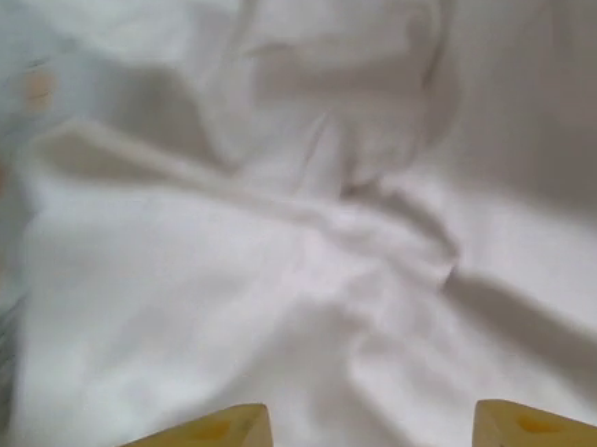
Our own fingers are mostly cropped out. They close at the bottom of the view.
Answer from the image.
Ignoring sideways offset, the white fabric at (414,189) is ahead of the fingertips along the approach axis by 4 in.
